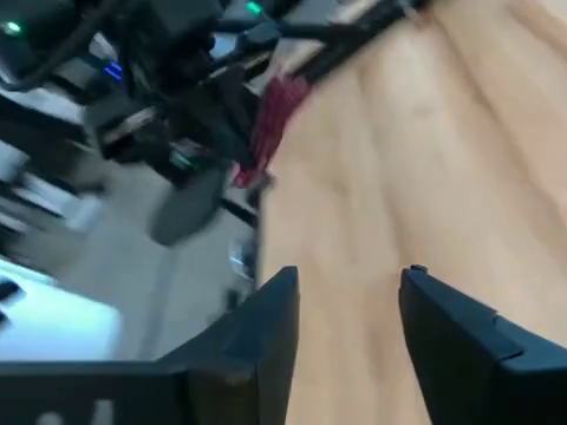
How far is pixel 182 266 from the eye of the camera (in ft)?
8.188

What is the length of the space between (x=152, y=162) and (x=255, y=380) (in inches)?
31.82

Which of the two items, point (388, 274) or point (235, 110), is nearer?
point (235, 110)

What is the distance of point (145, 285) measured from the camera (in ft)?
9.002

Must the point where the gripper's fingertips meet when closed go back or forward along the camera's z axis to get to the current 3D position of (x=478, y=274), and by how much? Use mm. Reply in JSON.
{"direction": "forward", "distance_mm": 192}

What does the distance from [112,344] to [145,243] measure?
2.603 feet

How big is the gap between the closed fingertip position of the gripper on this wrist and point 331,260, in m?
0.322

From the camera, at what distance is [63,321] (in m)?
2.663

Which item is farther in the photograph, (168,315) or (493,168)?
(168,315)

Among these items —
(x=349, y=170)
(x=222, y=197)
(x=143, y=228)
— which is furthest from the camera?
(x=143, y=228)

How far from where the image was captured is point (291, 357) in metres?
0.088

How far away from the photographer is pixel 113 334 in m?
2.705

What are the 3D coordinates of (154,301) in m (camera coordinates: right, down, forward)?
(-0.822, 0.573, 2.524)

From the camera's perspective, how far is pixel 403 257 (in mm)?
359

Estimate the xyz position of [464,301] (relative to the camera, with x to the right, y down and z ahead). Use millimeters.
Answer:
(39, 19, 78)

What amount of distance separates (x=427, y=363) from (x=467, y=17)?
517 mm

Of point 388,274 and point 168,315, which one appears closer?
point 388,274

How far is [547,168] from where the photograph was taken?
30.0 cm

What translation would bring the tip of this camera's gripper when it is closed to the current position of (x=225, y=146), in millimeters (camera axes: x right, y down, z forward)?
(-69, -74, 220)

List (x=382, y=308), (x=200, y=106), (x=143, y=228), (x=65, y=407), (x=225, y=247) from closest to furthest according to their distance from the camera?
(x=65, y=407) < (x=200, y=106) < (x=382, y=308) < (x=225, y=247) < (x=143, y=228)

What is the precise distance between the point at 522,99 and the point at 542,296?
199 mm

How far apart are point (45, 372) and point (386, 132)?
1.540 feet

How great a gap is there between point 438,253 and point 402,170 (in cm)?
11.8

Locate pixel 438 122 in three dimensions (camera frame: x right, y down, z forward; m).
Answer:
(0.174, -0.101, 0.414)

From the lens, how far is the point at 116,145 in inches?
11.92

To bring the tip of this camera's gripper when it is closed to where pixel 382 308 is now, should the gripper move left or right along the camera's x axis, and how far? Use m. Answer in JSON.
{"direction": "right", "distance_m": 0.072}

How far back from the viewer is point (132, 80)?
31.7 centimetres
